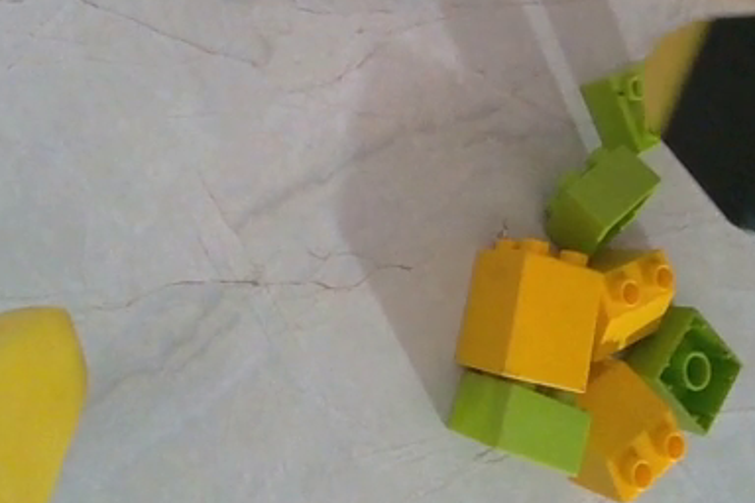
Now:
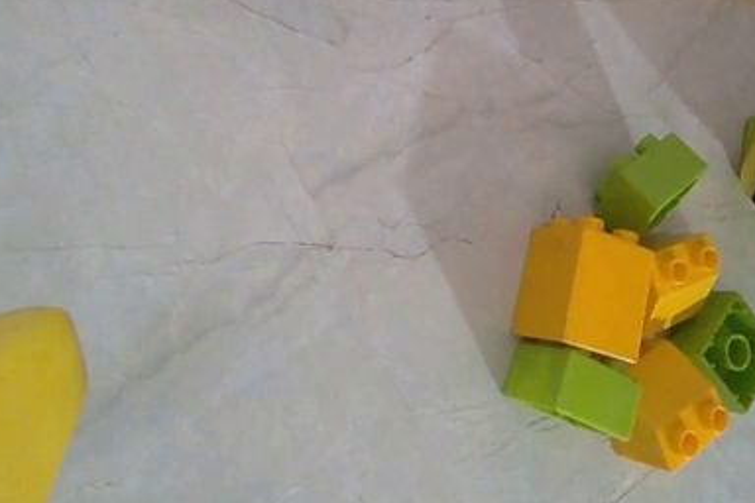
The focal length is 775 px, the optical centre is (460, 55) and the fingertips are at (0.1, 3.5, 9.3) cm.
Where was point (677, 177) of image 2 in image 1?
[628, 192]
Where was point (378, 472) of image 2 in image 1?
out of view
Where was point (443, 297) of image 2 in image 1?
[380, 329]
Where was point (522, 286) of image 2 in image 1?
[466, 312]
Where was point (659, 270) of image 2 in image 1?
[609, 292]
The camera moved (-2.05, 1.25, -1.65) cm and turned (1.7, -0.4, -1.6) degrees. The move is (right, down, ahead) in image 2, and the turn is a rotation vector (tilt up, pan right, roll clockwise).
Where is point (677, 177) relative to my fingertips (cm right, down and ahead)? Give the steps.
Match in image 1: (628, 192)
Lens distortion: small
Corrected for the turn = (628, 192) rotated by (-1.7, 0.4, 1.6) degrees = (630, 221)
Parallax in x = 630 - 677 = -47 px
Pixels from centre = 630 - 460 = 170 px
Depth = (focal length · move right - pixels from centre · move ahead) / parallax = (775 · (-2.05) - 170 · (-1.65)) / (-47) = (-1588.75 - (-280.5)) / (-47) = -1308.25 / (-47) = 27.8 cm
Right of the camera = (x - centre x) · depth / focal length = (677 - 460) · 27.8 / 775 = 7.8 cm
Down from the camera = (y - centre y) · depth / focal length = (177 - 55) · 27.8 / 775 = 4.4 cm
Offset = (right, down, depth) - fingertips = (7.8, 4.4, 27.8) - (0.1, 3.5, 9.3) = (7.7, 0.9, 18.5) cm
Would the fingertips close on that exact spot? no
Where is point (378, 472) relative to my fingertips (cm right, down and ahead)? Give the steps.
Match in image 1: out of view, so can't triangulate
Depth ≈ 23.8 cm
Right of the camera ≈ -2.5 cm
Down from the camera ≈ 13.0 cm
Offset = (right, down, depth) - fingertips = (-2.5, 13.0, 23.8) - (0.1, 3.5, 9.3) = (-2.6, 9.5, 14.5) cm
Would the fingertips close on that exact spot? no
